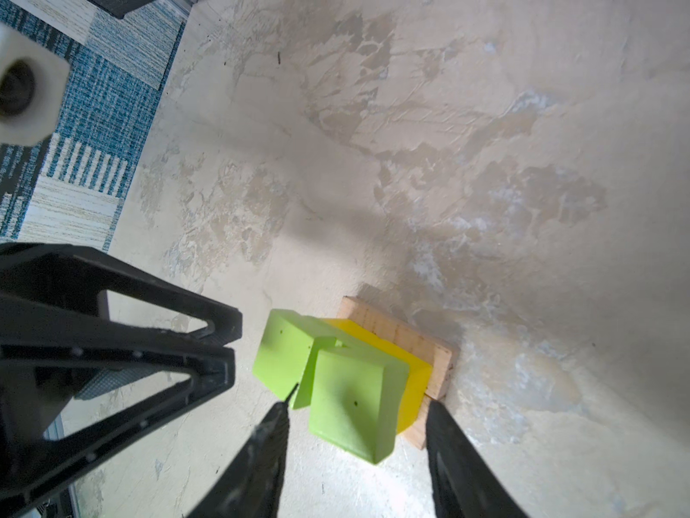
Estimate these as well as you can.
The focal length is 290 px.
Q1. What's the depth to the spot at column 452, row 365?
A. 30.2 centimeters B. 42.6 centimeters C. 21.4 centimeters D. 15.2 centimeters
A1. D

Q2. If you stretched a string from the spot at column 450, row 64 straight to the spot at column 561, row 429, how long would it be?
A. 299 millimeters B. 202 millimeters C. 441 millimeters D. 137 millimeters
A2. B

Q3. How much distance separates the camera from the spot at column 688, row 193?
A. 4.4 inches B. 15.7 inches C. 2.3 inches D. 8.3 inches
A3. A

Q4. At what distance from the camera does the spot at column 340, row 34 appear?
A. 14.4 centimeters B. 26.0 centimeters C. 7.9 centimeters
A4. B

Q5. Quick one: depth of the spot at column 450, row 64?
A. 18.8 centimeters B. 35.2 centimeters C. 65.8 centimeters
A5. A

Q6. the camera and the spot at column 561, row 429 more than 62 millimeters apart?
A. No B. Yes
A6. B

